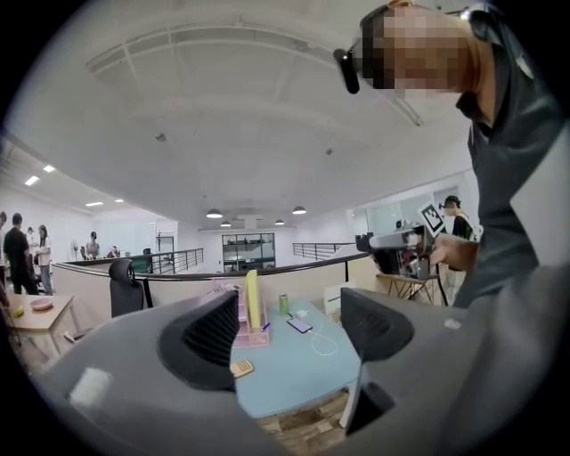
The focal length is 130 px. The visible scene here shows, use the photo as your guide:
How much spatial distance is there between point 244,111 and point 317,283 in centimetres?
290.2

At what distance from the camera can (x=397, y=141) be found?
87.04 inches

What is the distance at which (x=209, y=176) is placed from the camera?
3649 millimetres

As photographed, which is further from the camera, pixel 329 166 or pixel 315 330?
pixel 329 166

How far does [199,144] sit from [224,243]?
5611 millimetres

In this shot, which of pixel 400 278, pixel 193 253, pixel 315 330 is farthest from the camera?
pixel 193 253

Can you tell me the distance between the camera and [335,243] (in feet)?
16.184

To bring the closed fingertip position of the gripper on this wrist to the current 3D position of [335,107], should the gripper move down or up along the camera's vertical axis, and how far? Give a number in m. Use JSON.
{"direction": "up", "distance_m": 2.245}

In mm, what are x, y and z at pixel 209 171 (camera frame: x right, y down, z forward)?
(-2233, -1617, 3428)

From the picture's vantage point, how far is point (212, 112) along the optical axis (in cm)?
179.4

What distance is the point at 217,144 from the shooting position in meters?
2.594

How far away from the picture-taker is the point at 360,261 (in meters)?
1.361

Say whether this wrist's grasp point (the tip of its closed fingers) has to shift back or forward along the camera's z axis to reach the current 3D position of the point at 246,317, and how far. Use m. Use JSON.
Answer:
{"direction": "forward", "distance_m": 0.419}

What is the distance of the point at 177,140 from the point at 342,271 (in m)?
3.906

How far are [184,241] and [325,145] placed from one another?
6155 millimetres

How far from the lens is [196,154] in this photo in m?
2.723

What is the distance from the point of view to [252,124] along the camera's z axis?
2215 mm

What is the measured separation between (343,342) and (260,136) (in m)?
3.355

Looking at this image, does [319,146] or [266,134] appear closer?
[266,134]

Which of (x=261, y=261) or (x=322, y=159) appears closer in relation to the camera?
(x=322, y=159)

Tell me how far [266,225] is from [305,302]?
6715 millimetres

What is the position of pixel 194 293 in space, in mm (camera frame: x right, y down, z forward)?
(-692, 502, 834)

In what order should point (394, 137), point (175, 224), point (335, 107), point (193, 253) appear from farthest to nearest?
point (193, 253) → point (175, 224) → point (394, 137) → point (335, 107)

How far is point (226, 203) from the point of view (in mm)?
5499

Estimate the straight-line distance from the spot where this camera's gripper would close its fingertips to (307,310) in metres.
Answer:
0.938

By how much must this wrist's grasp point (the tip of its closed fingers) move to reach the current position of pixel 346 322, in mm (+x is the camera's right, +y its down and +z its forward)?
(33, 13, -34)

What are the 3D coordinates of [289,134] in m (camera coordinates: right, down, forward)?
(0.070, -1.995, 2.539)
